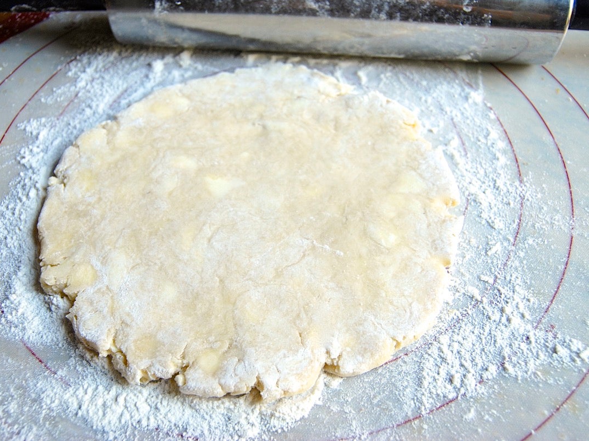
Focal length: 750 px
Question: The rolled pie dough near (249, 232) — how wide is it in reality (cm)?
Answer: about 19.5 cm

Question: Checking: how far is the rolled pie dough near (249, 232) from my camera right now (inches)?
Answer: about 13.8 in

